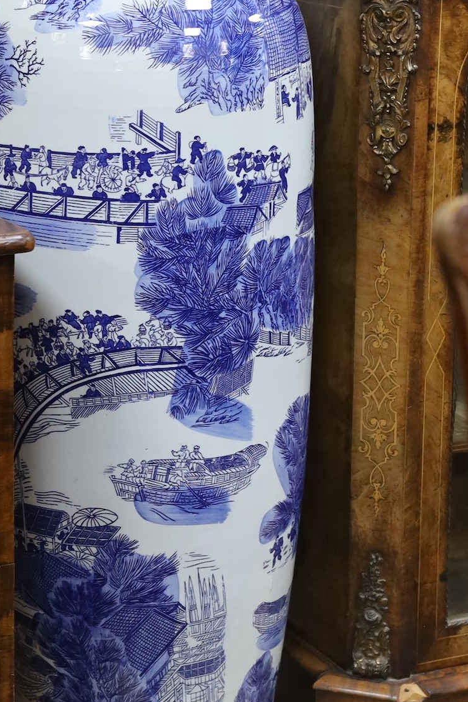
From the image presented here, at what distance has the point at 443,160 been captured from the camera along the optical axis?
1817 mm

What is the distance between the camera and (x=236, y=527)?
1.77 m

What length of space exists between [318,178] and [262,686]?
0.69 m

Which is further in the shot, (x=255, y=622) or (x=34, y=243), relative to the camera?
(x=255, y=622)

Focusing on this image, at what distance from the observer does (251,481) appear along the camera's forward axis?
5.79 feet

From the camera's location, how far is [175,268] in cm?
163

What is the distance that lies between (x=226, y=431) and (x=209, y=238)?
25cm

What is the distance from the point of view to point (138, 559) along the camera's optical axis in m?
1.74

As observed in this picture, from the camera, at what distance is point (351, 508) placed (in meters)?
1.94

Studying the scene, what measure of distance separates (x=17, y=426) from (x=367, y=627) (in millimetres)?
575

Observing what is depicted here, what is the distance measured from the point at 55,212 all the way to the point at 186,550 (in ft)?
1.48

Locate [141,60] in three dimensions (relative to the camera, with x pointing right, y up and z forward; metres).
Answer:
(-0.10, 0.33, 1.57)

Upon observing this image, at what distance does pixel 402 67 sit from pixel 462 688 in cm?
85

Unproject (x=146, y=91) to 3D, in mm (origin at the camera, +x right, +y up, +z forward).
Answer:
(-99, 294, 1573)

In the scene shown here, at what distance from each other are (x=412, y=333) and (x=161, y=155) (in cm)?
47

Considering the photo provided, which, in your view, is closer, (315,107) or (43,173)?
(43,173)

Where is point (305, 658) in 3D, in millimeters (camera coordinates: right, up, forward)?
(102, -442, 2059)

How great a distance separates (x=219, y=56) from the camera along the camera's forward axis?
160cm

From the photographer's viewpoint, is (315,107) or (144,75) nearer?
(144,75)

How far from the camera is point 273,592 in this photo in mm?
1863

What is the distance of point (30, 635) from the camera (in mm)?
1793
